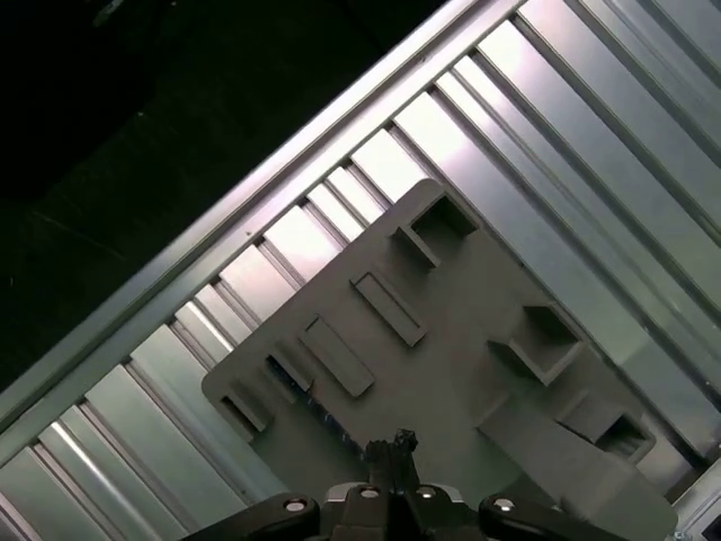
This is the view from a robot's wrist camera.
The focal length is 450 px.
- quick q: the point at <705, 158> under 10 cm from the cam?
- nope
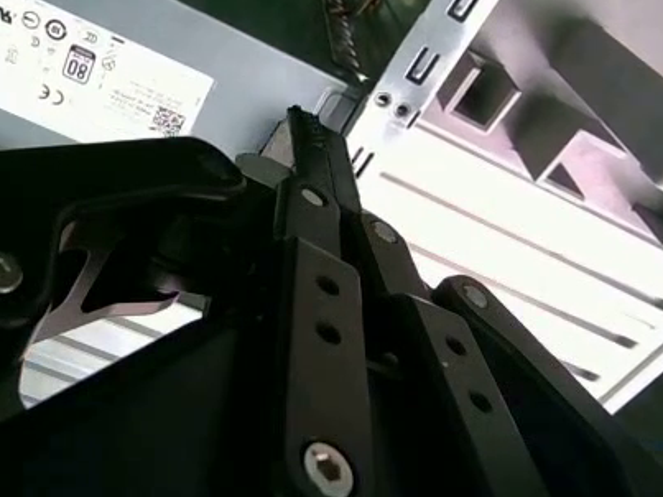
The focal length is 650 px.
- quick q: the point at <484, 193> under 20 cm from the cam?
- nope
